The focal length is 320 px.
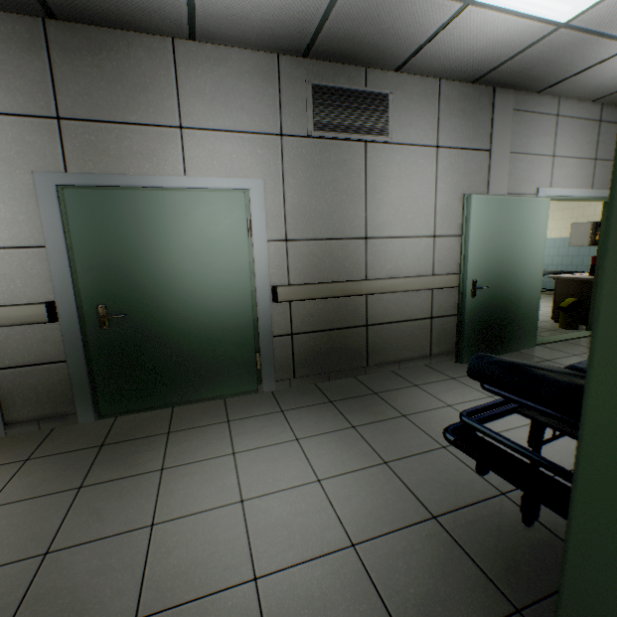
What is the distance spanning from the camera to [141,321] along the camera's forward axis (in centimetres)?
295

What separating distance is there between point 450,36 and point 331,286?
246 cm

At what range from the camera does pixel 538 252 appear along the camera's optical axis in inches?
168

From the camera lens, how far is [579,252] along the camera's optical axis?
27.5 feet

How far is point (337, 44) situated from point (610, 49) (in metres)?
2.67

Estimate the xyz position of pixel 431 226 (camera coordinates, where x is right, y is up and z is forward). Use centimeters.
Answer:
(147, 98, 382)

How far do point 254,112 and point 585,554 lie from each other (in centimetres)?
348

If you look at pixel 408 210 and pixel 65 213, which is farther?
pixel 408 210

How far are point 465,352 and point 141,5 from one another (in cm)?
451

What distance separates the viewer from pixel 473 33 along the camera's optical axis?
9.16ft

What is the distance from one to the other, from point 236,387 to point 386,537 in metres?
2.08

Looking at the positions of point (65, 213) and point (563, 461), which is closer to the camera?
point (563, 461)

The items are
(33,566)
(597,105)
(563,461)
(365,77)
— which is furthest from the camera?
(597,105)

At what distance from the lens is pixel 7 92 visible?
242 cm

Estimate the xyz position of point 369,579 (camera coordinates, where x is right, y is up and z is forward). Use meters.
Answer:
(0.28, -1.24, 1.44)

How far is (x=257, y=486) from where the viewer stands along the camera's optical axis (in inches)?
80.6

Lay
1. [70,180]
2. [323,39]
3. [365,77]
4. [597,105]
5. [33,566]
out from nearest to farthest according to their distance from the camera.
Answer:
[33,566] < [70,180] < [323,39] < [365,77] < [597,105]

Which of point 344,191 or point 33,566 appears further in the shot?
point 344,191

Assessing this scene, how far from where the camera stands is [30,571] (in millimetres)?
1528

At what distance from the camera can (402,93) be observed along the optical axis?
3442mm

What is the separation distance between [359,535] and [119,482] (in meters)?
1.61

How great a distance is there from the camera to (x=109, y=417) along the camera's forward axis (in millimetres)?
3001

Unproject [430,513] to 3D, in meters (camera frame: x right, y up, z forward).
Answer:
(0.69, -1.16, 1.80)
